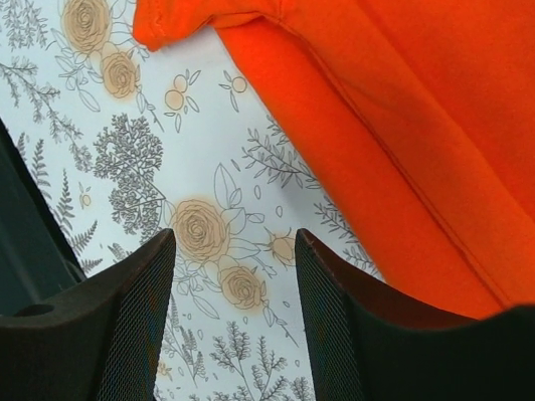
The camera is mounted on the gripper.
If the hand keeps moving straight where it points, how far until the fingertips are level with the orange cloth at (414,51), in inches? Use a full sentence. Depth-wise, along the approach, the orange cloth at (414,51) lies in front of the fingers by 2.6 inches.
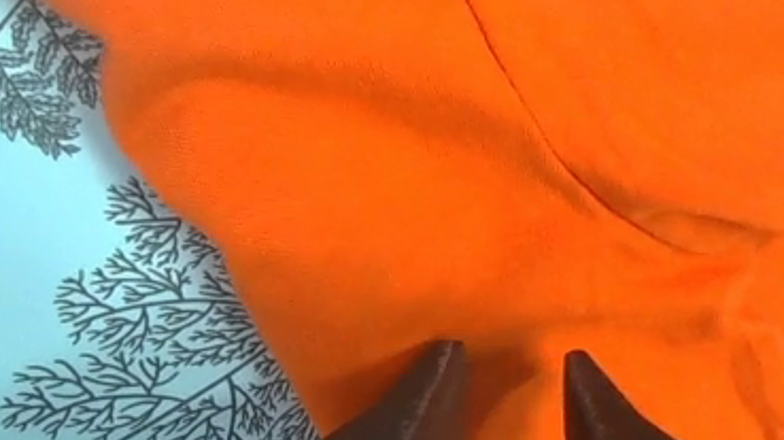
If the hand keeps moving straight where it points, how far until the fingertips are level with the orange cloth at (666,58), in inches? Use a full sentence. Depth-wise, along the approach, the orange cloth at (666,58) lies in front of the fingers by 1.6 inches.
